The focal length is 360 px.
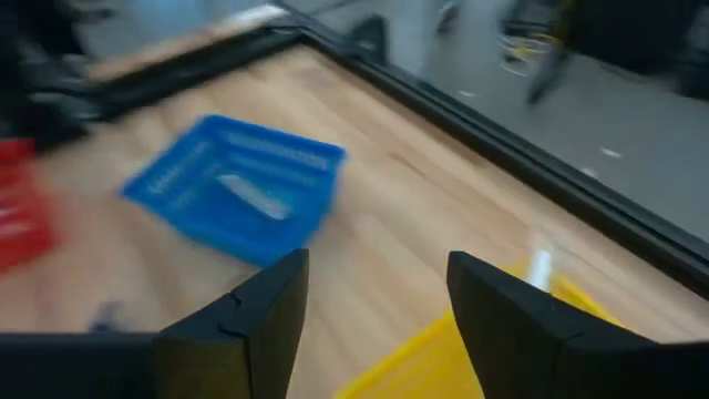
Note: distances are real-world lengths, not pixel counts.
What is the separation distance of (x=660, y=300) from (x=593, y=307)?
0.343ft

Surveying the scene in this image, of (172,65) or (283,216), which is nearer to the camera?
(283,216)

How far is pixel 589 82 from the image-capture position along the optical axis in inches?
72.23

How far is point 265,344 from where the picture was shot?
69 millimetres

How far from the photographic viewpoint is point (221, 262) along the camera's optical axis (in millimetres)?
300

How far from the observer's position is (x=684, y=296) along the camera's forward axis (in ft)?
0.837

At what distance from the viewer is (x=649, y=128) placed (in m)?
1.575

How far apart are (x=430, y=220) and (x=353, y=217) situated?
67mm

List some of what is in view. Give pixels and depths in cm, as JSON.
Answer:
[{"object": "blue tray", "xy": [236, 190], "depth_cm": 34.0}]

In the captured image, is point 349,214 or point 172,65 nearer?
point 349,214

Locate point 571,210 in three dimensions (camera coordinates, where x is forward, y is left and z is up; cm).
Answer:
(30.8, -18.9, -0.8)

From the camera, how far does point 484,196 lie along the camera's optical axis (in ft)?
1.075

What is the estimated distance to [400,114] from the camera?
0.416 m

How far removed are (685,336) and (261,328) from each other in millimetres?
300

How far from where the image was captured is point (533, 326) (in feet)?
0.210

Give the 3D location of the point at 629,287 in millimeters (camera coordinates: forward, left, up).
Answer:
(262, -204, -64)

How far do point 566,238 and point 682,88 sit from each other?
207.8 centimetres

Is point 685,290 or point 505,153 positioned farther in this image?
point 505,153
